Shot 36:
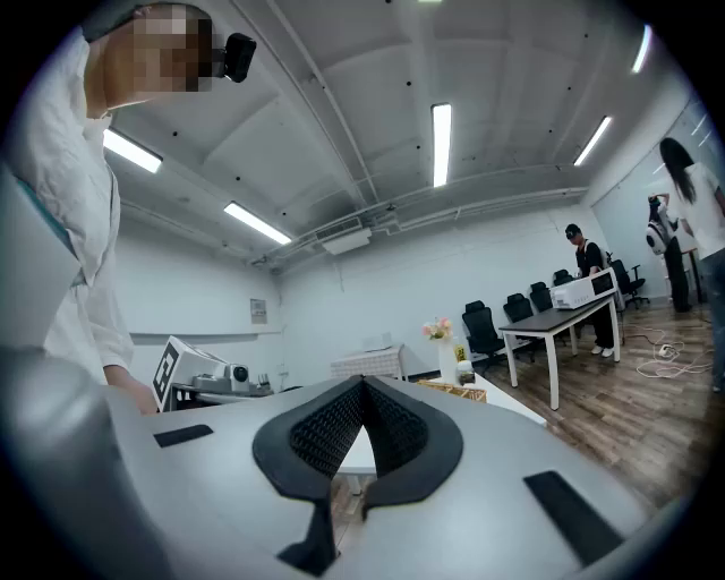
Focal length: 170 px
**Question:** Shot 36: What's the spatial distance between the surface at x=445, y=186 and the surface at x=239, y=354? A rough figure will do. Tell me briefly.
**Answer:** Around 5.0 metres, point to point.

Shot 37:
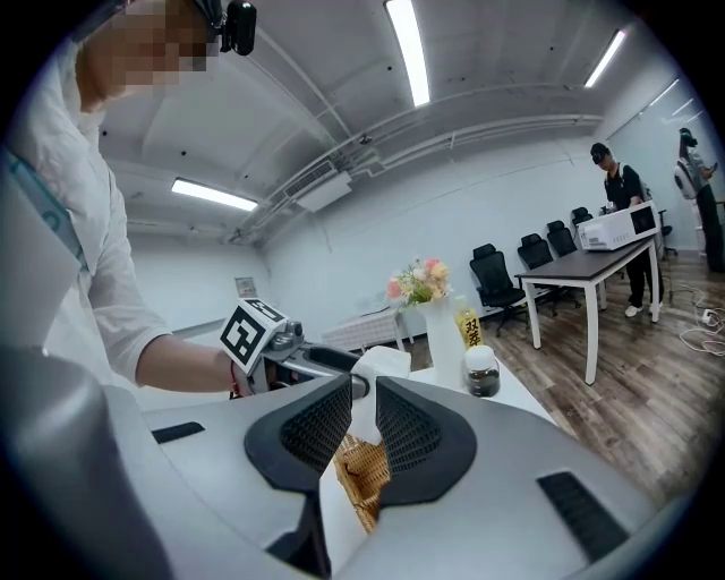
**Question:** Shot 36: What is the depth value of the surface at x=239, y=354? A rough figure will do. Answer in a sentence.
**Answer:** It's roughly 2.7 metres from the lens.

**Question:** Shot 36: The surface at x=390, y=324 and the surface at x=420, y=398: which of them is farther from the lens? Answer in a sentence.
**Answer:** I'd go with the surface at x=390, y=324.

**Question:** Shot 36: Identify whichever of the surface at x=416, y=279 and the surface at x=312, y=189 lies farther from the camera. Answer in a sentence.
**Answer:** The surface at x=416, y=279 is more distant.

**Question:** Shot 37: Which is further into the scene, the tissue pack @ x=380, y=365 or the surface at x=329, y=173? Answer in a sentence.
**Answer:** I think the surface at x=329, y=173.

